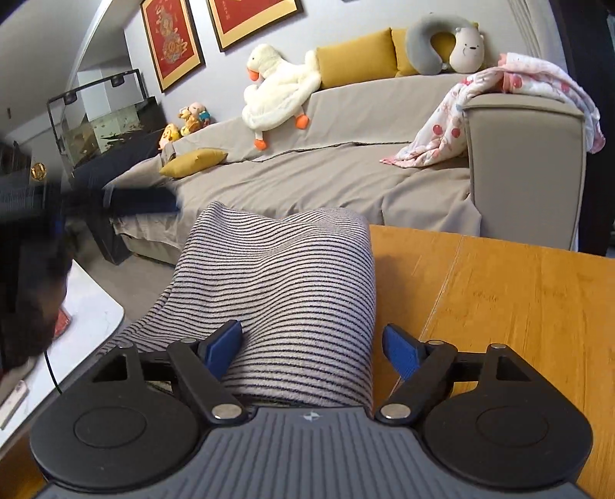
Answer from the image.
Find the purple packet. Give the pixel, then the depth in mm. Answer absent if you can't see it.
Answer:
absent
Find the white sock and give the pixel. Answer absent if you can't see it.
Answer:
absent
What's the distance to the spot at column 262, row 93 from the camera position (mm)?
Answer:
1334 mm.
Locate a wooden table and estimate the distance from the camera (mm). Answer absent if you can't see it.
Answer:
column 518, row 307, 177 mm
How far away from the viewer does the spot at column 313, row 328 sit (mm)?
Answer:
It's about 113 mm away.
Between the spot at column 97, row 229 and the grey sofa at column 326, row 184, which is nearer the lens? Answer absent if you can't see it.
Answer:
The grey sofa at column 326, row 184 is the nearer one.
